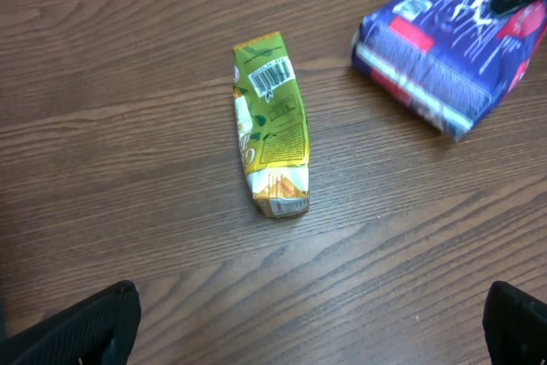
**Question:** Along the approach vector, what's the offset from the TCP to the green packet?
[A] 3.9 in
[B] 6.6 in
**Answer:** [B]

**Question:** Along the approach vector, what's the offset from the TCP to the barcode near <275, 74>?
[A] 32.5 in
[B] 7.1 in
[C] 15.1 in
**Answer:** [B]

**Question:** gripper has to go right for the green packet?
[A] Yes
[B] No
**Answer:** [B]

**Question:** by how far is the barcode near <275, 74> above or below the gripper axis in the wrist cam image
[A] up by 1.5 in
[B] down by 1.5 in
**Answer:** [A]

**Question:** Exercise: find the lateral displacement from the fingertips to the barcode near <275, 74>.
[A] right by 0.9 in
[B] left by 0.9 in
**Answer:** [B]

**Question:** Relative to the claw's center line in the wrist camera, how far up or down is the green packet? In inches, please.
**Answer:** Up by 0.6 in.

